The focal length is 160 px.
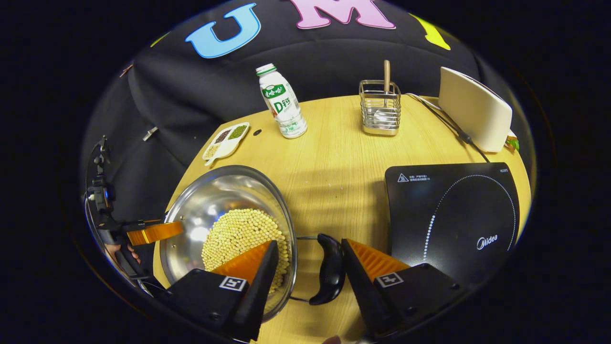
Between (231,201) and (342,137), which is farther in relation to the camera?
(342,137)

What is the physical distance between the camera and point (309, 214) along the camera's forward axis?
0.737 feet

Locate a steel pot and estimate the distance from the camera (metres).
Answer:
(210, 200), 0.232 metres

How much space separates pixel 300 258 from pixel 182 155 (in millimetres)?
783

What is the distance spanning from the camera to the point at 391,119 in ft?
0.808

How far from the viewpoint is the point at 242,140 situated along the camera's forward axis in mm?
440

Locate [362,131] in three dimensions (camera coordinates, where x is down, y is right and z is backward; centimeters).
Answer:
(-11.0, 12.3, -31.1)

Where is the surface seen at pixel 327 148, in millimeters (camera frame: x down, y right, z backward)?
(-63, 43, -307)

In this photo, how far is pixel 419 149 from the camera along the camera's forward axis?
23.4 centimetres

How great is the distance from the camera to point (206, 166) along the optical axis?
0.405 metres

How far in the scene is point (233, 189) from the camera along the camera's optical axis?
0.735 feet

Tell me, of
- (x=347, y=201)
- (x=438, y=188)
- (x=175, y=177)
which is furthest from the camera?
(x=175, y=177)

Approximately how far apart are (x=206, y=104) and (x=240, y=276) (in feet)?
2.300

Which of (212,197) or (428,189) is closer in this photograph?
(428,189)

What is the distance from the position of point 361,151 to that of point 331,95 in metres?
0.420

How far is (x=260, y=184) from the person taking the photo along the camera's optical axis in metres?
0.192

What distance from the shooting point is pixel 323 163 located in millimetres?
283

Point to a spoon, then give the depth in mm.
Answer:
(387, 76), 235 mm

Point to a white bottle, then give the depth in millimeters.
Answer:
[282, 102], 279 millimeters

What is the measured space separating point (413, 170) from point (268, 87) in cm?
29.3

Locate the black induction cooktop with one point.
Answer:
(453,215)

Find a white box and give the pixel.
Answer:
(472, 114)
